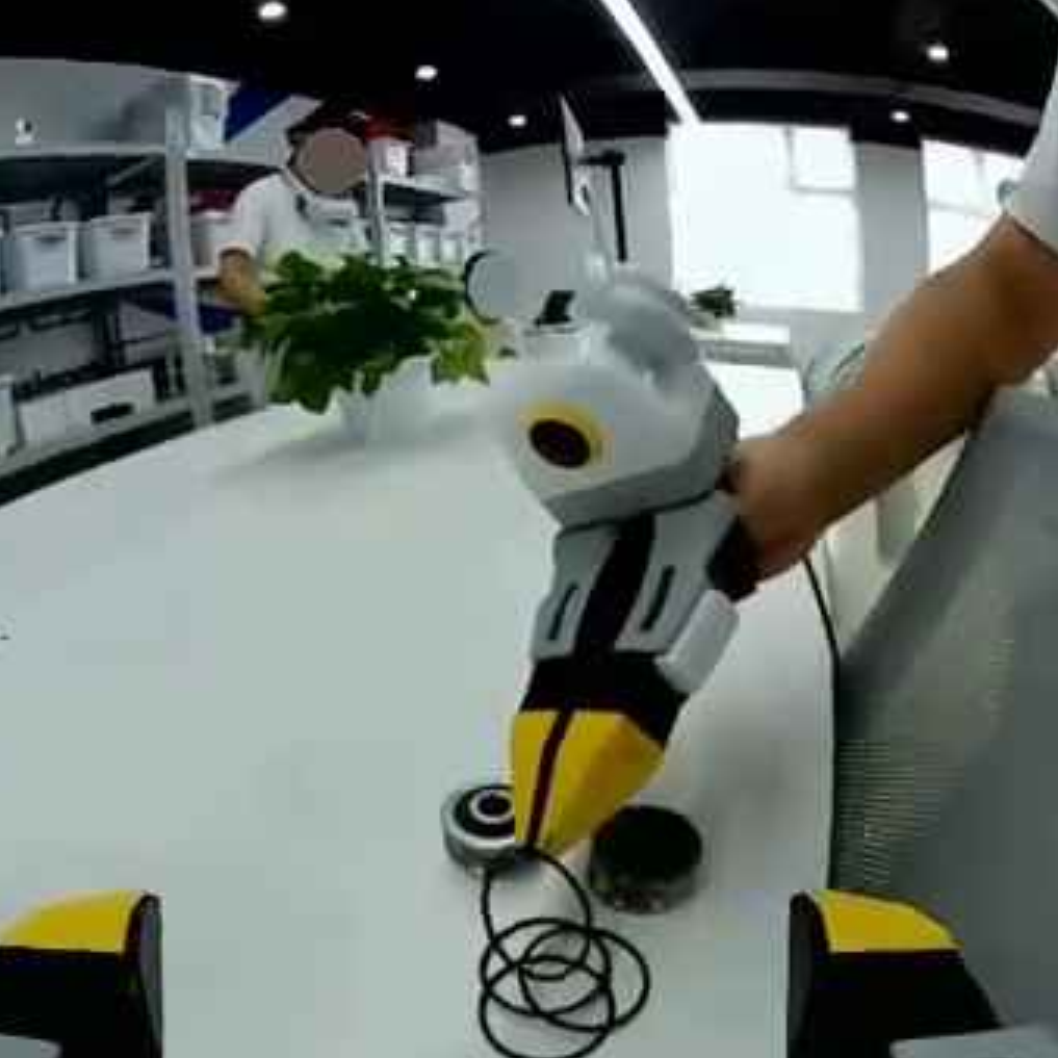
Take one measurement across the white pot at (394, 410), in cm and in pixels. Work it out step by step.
Physical span ≈ 14.6 cm
Opposite edges: (343, 430), (433, 385)
Span in the image = sqrt((433 - 343)^2 + (430 - 385)^2) = 101 px
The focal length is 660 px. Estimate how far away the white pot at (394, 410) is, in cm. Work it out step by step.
Depth = focal length * physical span / span in the image = 660 * 14.6 / 101 = 95.4 cm
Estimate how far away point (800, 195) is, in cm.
401.6
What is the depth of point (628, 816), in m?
0.243
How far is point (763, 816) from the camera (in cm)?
25.7
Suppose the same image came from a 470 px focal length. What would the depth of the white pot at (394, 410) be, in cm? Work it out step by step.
Depth = focal length * physical span / span in the image = 470 * 14.6 / 101 = 67.9 cm
